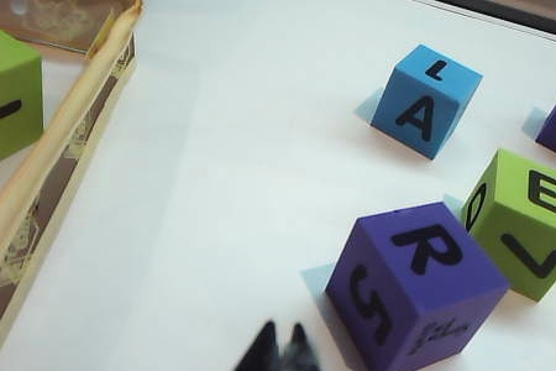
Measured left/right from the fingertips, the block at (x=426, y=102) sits seven centimetres right.
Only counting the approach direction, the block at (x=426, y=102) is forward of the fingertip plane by twenty-six centimetres.
